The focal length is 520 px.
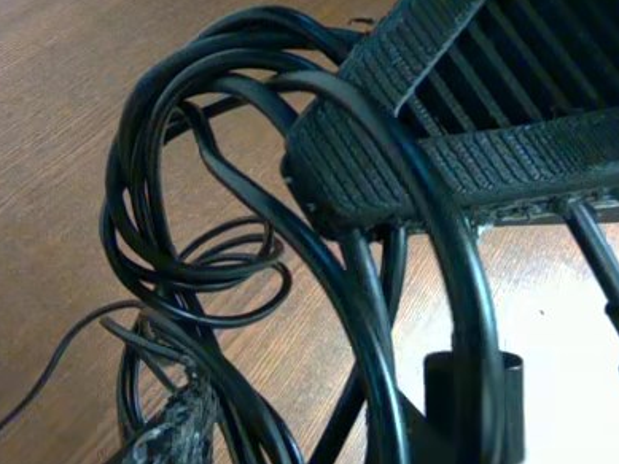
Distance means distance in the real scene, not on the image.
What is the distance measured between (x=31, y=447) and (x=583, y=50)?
309mm

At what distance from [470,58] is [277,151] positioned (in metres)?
0.348

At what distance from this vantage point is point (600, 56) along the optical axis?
7.6cm

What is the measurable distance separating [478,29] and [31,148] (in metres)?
0.366

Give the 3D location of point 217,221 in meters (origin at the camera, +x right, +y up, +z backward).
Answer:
(-0.066, 0.008, -0.372)

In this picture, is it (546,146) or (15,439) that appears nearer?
(546,146)

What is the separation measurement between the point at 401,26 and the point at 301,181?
0.027 m

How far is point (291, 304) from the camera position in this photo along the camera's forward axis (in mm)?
354

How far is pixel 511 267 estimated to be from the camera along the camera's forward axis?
0.418m

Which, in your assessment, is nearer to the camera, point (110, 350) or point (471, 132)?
point (471, 132)

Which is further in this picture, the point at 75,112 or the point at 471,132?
the point at 75,112

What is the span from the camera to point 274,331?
34.1cm

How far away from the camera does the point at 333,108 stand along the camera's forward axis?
0.241 feet

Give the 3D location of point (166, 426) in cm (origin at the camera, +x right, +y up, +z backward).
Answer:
(-2.0, -2.8, -7.3)

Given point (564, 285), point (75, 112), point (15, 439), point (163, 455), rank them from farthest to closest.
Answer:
point (564, 285), point (75, 112), point (15, 439), point (163, 455)

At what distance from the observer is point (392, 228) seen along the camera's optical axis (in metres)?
0.078

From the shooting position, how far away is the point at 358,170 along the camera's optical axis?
0.238 feet

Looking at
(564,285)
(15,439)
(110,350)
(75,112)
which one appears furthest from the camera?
(564,285)

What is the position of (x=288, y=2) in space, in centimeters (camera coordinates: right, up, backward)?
(-2.1, 23.4, -52.0)

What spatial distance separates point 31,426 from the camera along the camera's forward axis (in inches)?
10.98

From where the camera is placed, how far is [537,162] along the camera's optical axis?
0.233 ft

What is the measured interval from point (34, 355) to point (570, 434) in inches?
13.88

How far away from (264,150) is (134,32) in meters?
0.162
